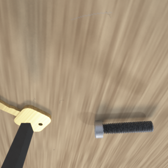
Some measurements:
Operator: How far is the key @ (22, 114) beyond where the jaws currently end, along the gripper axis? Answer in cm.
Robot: 1.9 cm.
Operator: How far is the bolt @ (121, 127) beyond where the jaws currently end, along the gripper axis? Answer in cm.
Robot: 1.3 cm.
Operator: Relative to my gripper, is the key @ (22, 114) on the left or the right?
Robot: Left.
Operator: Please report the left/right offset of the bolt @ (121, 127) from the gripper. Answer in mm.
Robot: Right 19 mm.
